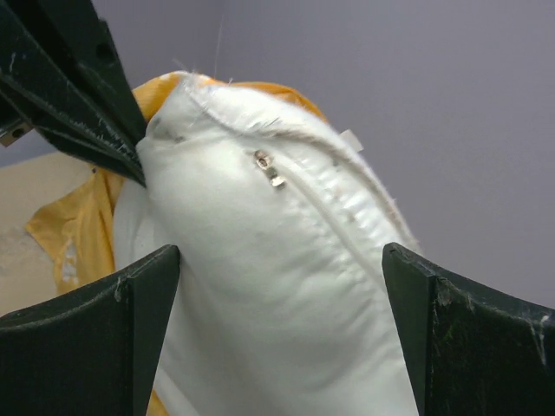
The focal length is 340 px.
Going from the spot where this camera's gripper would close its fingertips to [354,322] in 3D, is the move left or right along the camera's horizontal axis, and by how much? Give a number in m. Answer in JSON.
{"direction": "right", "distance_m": 0.032}

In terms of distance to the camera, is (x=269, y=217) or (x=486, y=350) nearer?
(x=486, y=350)

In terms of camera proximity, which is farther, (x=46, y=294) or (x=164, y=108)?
(x=46, y=294)

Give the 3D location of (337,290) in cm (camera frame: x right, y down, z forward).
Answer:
(2.3, 3.3, 14.5)

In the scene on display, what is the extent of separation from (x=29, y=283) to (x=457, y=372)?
698mm

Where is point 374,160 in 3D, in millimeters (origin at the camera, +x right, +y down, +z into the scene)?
(185, -106, 694)

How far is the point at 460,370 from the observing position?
0.084 metres

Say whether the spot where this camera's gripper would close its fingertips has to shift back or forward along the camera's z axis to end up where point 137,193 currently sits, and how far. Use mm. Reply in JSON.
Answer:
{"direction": "forward", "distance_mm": 42}

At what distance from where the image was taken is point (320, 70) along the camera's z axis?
0.692m

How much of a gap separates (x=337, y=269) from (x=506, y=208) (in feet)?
1.724

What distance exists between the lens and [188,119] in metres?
0.156

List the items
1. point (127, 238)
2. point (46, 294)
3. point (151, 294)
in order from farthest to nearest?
point (46, 294) → point (127, 238) → point (151, 294)

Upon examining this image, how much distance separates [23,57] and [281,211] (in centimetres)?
11.9

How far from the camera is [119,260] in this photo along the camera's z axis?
205 millimetres

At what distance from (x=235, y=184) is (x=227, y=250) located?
2.9 cm

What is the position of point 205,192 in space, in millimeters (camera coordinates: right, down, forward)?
(-34, -9, 147)

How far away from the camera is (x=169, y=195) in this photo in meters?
0.154

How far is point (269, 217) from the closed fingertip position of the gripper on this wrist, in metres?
0.015

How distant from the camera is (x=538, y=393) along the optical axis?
0.063m

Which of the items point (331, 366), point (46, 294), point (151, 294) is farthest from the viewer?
point (46, 294)

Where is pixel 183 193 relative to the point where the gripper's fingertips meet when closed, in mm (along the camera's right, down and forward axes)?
(-43, -24, 1)

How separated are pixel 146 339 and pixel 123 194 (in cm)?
11.6

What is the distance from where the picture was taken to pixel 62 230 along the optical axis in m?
0.597

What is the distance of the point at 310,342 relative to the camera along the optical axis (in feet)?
0.473

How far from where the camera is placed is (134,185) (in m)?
0.194

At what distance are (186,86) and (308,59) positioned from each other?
0.604m

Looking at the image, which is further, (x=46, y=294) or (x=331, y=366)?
(x=46, y=294)
